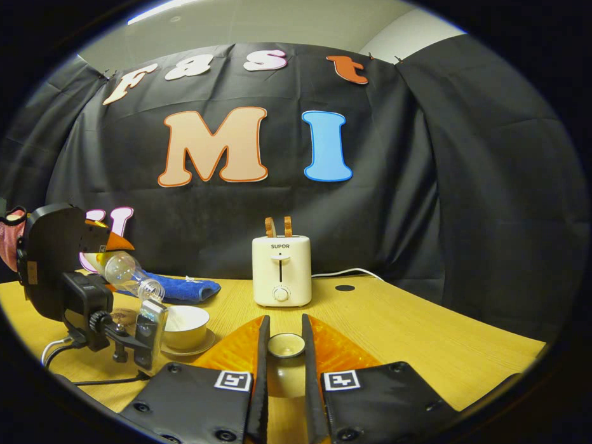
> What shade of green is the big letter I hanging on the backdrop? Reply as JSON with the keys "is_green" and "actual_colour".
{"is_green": false, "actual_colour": "blue"}
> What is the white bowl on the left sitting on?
The white bowl is sitting on a saucer.
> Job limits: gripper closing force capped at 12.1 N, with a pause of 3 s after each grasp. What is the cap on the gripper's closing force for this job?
12.1 N
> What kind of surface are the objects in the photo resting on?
They are resting on a table with a light wood-coloured top.
> What's the distance to the table at column 422, row 338 from the camera position?
231 millimetres or so.
> How far off is the surface at column 210, row 270 from the surface at column 443, row 141?
Looks like 1094 millimetres.
> From where this photo was taken, how far away is the surface at column 355, row 198?
The depth is 703 millimetres.
